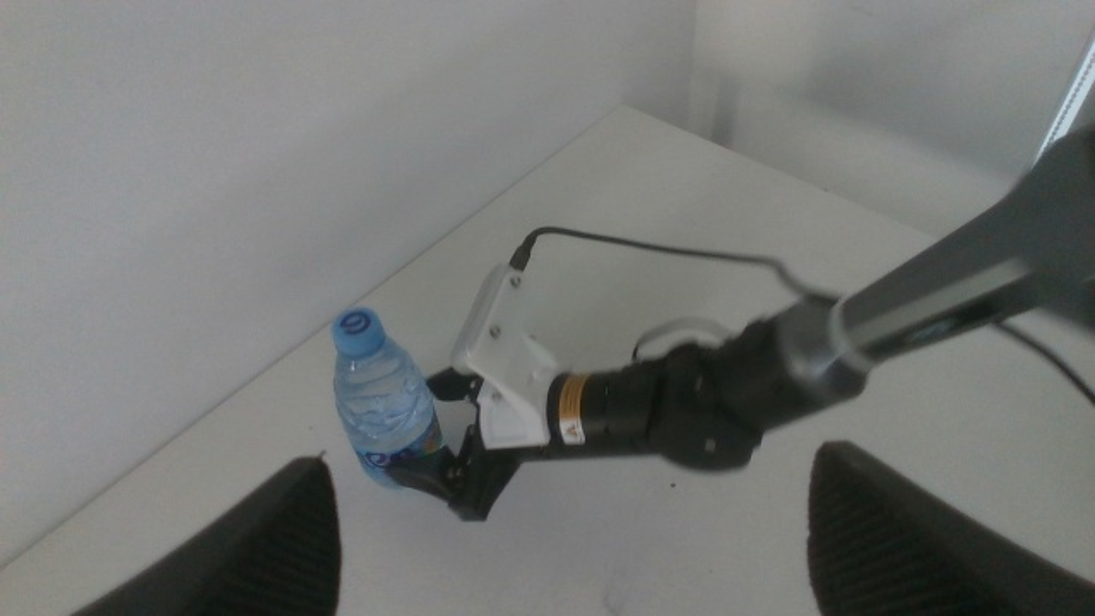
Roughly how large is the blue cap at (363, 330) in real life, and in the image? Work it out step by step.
Actual size ≈ 3.1 cm
Edge pixels: (332, 338), (381, 326)
Size in pixels = √((381 − 332)² + (338 − 326)²) = 50 px
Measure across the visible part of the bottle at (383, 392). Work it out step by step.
Actual size ≈ 6.1 cm
Edge pixels: (339, 415), (420, 374)
Size in pixels = √((420 − 339)² + (415 − 374)²) = 91 px
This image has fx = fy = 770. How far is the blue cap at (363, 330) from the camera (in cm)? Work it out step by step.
Distance = focal length × actual size ÷ size in pixels = 770 × 3.1 ÷ 50 = 47.7 cm
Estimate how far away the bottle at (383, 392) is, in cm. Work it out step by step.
Distance = focal length × actual size ÷ size in pixels = 770 × 6.1 ÷ 91 = 51.6 cm
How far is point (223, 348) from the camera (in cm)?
66.9
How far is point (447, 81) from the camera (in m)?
0.712
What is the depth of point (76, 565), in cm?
60.4
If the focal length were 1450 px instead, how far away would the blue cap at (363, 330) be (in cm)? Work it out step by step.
Distance = focal length × actual size ÷ size in pixels = 1450 × 3.1 ÷ 50 = 89.9 cm
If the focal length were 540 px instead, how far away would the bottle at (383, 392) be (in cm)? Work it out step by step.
Distance = focal length × actual size ÷ size in pixels = 540 × 6.1 ÷ 91 = 36.2 cm
